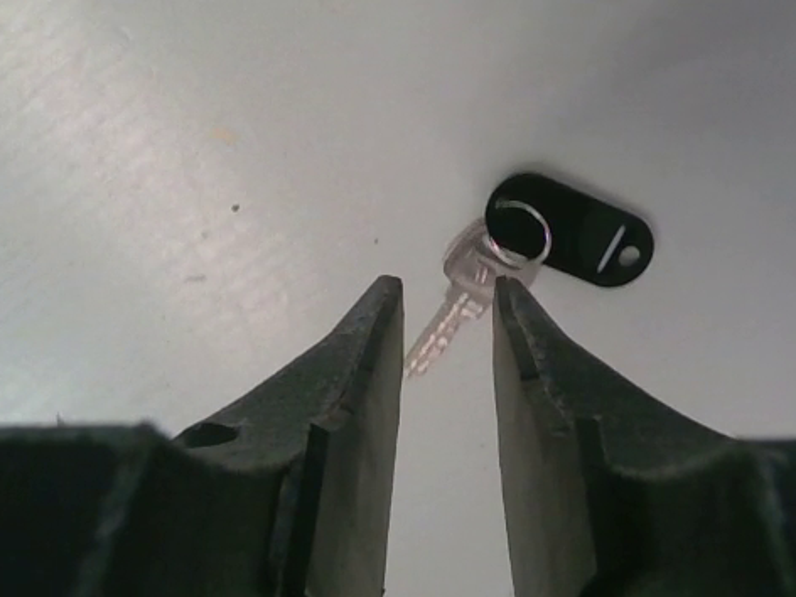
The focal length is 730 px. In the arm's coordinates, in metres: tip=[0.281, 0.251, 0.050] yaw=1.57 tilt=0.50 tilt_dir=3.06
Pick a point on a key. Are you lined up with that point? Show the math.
Key: at (457, 304)
Going straight down, the gripper lands at: (439, 208)
Error right in the image ≈ 0.005 m
Error up in the image ≈ -0.029 m
Image right, in the arm's axes = (cos(yaw), sin(yaw)) = (cos(1.57), sin(1.57)) = (0.001, 1.000)
Image up, in the arm's axes = (-sin(yaw), cos(yaw)) = (-1.000, 0.001)
Move = error right × image right + error up × image up = 0.005 × (0.001, 1.000) + (-0.029) × (-1.000, 0.001) = (0.029, 0.005) m
Target = tip + move = (0.281, 0.251) + (0.029, 0.005) = (0.310, 0.256) m
Length of the move = √(0.029² + 0.005²) = 0.029 m
Lined up (within 0.02 m)? 0.029 ≥ 0.02, so no
